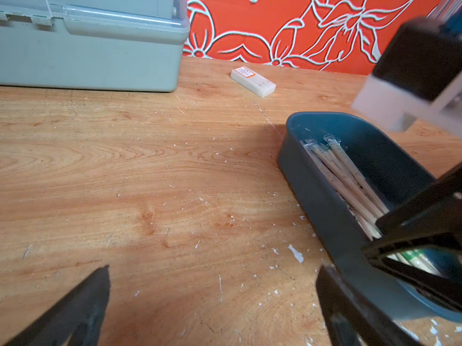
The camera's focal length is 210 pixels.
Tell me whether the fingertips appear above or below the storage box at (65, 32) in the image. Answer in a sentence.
The fingertips appear below the storage box at (65, 32) in the image.
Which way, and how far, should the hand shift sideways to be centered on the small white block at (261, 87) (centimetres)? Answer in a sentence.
The off-center distance of the small white block at (261, 87) from the gripper centerline is 10.7 centimetres to the right.
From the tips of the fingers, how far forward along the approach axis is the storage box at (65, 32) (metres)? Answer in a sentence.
Measured along the approach axis, the fingertips are short of the storage box at (65, 32) by 0.257 metres.
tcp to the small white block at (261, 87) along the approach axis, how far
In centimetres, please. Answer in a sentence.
The forward offset of the small white block at (261, 87) from the gripper's fingertips along the gripper's pointing direction is 39.8 centimetres.
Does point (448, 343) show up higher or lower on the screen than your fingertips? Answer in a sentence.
Point (448, 343) is lower in the picture.
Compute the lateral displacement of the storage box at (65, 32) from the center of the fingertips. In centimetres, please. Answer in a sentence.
Relative to the jaws, the side-to-side position of the storage box at (65, 32) is 19.3 centimetres to the left.
